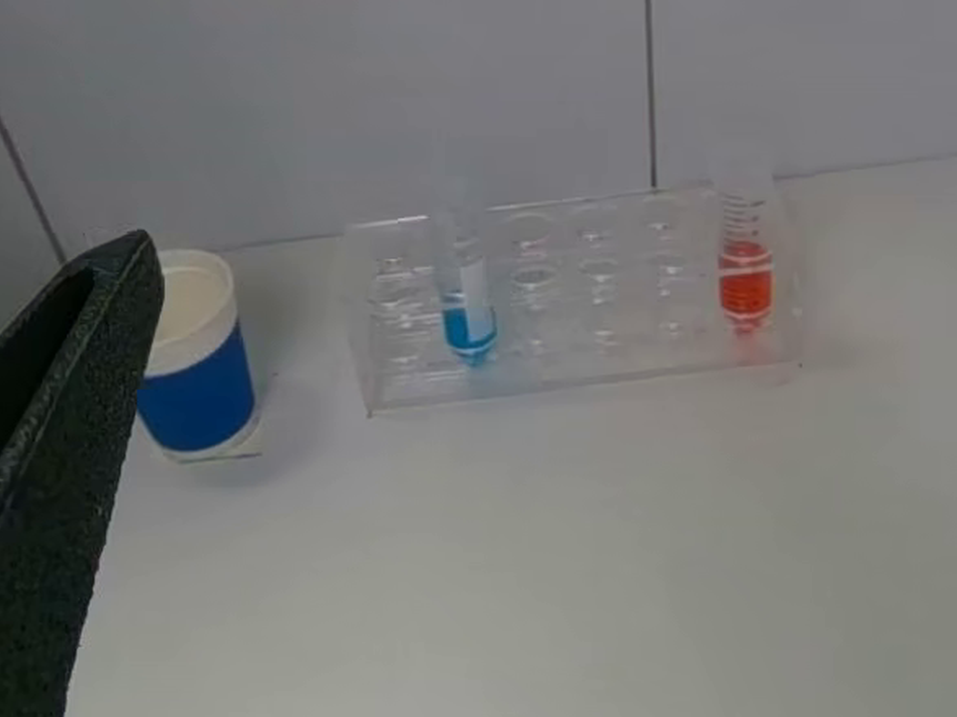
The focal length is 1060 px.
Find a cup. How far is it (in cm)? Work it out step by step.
Pixel: (194, 385)
Edges: (172, 251), (205, 459)
Apparent span = √((205 − 172)² + (459 − 251)²) = 211 px
Actual span ≈ 11.3 cm
Distance from the camera = focal length × actual span / apparent span = 1060 × 11.3 / 211 = 56.8 cm
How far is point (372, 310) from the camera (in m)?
0.613
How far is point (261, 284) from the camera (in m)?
0.685
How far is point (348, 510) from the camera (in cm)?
52.5
